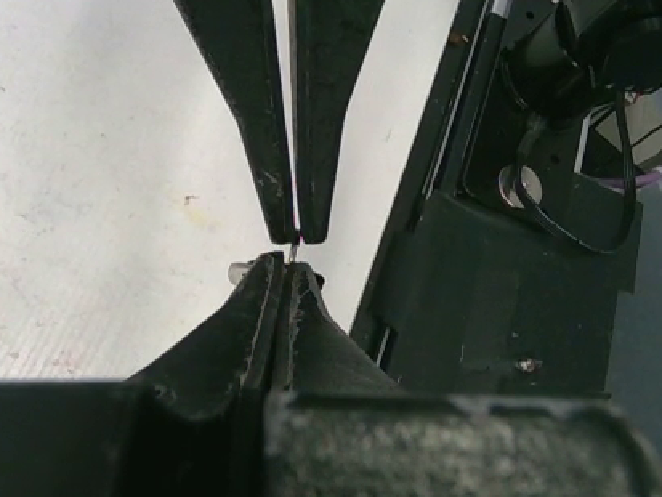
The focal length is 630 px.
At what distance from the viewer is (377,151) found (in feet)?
1.232

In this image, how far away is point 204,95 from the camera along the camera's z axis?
35.3cm

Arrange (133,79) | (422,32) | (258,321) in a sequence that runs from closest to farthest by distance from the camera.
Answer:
(258,321) → (133,79) → (422,32)

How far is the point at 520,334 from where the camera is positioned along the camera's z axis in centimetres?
36.8

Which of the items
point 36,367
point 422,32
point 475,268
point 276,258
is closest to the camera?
point 276,258

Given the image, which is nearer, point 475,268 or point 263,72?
point 263,72

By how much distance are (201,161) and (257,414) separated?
314 millimetres

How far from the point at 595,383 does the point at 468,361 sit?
0.261 feet

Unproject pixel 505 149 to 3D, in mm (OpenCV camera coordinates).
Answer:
(108, -61, 391)

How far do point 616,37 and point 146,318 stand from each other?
0.266 m

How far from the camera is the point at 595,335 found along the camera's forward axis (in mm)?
382

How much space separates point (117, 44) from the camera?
1.136 feet

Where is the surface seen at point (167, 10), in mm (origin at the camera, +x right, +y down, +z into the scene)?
(-97, -141, 360)

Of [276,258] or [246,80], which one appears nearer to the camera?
[246,80]

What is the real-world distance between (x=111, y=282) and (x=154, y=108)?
3.95 inches

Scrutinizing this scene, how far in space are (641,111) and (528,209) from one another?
0.461ft

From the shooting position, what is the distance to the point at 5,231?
0.304 metres

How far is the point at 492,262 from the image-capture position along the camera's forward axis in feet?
1.234

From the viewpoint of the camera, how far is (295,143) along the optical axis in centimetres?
13.2

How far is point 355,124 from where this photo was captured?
0.376 m

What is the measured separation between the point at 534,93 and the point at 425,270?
0.431ft

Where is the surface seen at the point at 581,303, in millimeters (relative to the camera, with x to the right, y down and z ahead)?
(149, 33, 384)
